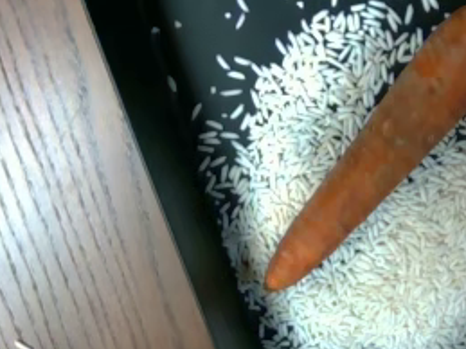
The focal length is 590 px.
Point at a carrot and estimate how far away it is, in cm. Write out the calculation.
Location: (461, 58)
Endpoints: (366, 128), (411, 170)
Apparent size = sqrt((411 - 366)**2 + (170 - 128)**2) = 62 px
Actual size ~ 2.2 cm
Distance = focal length * actual size / apparent size = 590 * 2.2 / 62 = 20.9 cm
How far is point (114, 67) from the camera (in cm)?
17.3
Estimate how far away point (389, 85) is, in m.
0.218
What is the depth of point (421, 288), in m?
0.240
